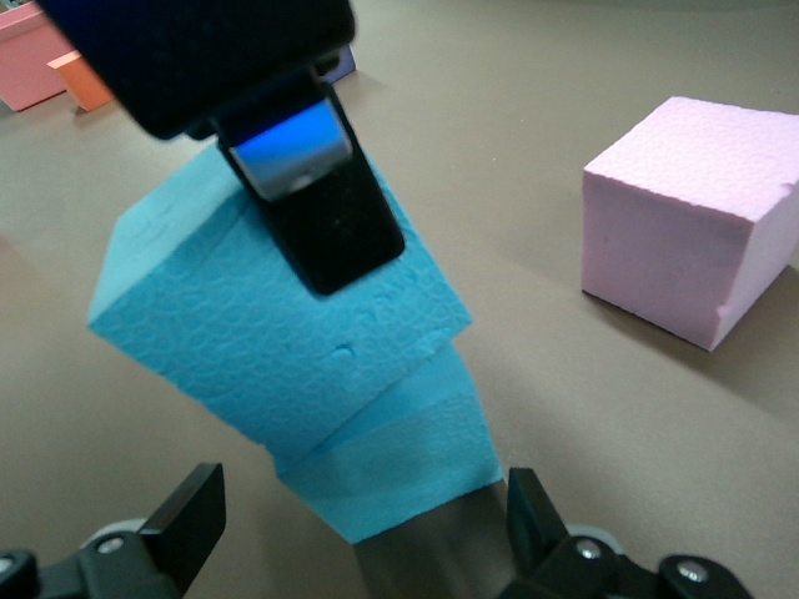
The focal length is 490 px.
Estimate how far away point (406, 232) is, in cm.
10.2
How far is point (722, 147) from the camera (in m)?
0.171
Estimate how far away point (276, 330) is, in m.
0.105
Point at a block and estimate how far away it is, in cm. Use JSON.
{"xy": [692, 199], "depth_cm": 15.9}
